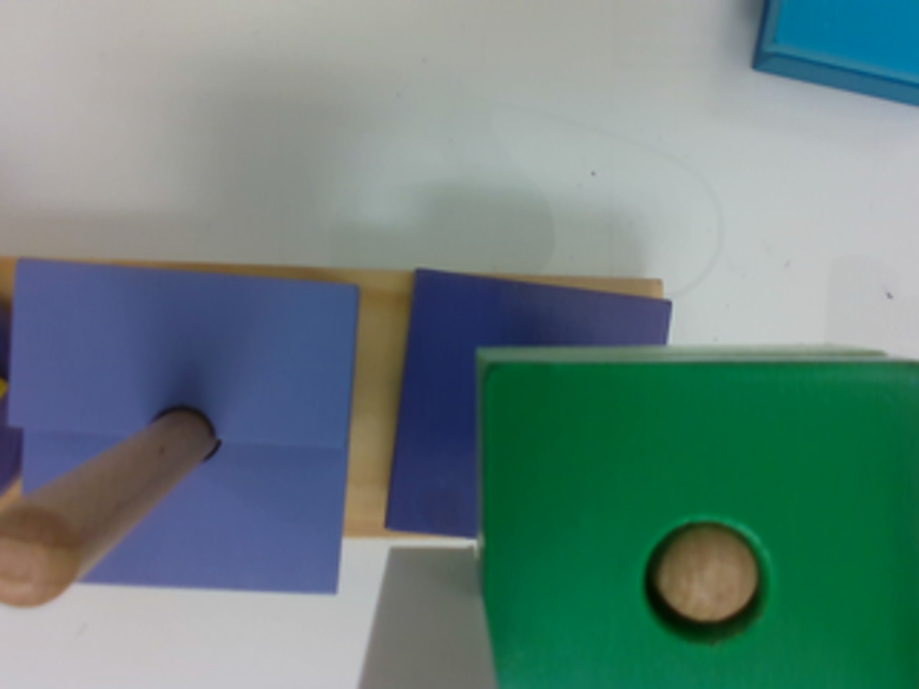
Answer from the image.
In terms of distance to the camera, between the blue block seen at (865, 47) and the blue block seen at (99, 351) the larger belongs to the blue block seen at (865, 47).
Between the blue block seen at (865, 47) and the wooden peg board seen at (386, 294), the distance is 0.17 m.
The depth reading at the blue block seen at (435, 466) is 0.26 m.
